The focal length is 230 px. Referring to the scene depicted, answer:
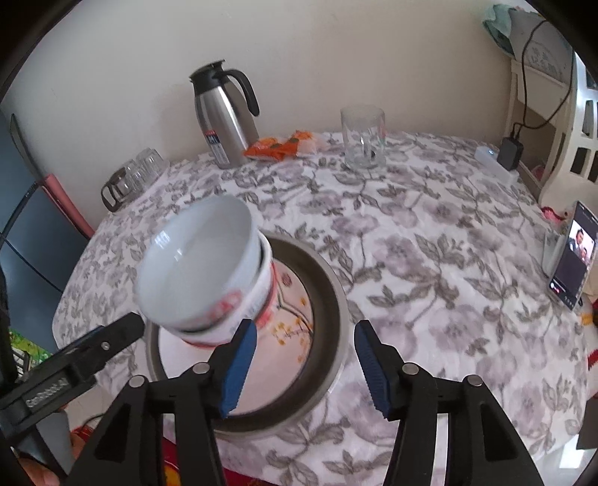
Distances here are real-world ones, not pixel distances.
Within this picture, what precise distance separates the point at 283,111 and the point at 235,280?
0.571m

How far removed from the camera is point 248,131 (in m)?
0.466

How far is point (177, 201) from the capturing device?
1.608 ft

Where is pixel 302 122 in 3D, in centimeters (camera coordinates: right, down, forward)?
(-0.2, -38.2, 53.8)

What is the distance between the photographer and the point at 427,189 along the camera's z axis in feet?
1.129

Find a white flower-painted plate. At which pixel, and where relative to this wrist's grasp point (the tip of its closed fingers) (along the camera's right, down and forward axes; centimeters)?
(292, 318), offset (-1.3, 2.0, 10.2)

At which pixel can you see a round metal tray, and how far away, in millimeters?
(336,299), 212 millimeters

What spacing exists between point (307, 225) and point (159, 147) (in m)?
0.699

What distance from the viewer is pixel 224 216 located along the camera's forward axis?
182mm

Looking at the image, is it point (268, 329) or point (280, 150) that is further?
point (280, 150)

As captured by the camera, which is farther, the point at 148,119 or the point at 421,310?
the point at 148,119

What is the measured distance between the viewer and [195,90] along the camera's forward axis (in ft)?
1.194

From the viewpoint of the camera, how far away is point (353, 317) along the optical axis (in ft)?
0.840

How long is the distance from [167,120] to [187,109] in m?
0.093

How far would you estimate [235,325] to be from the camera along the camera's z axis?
155 mm

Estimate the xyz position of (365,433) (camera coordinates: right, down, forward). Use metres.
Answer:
(0.063, 0.171, 0.179)

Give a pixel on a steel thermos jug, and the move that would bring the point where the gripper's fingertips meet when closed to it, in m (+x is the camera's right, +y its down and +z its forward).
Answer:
(224, 116), offset (-0.175, -0.362, 0.284)

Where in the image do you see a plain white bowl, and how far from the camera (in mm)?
(194, 262), 184 mm

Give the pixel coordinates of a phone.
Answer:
[572,254]

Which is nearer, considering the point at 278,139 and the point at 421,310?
the point at 421,310

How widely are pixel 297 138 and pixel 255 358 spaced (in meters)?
0.444

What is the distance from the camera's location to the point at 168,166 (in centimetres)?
63.4

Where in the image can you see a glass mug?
[363,138]
